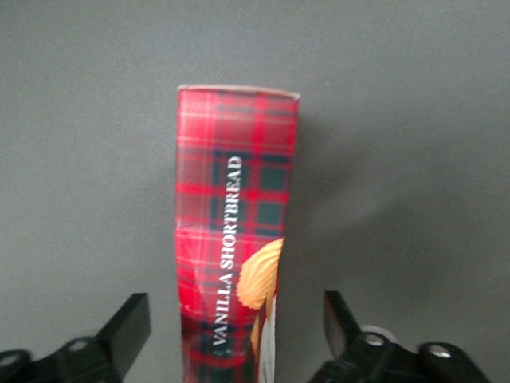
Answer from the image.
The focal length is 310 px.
1. What's the fingertip-to-target distance if the target is the box at 230,239? Report lengths in centimeters. A rough figure will do. Number only.
7
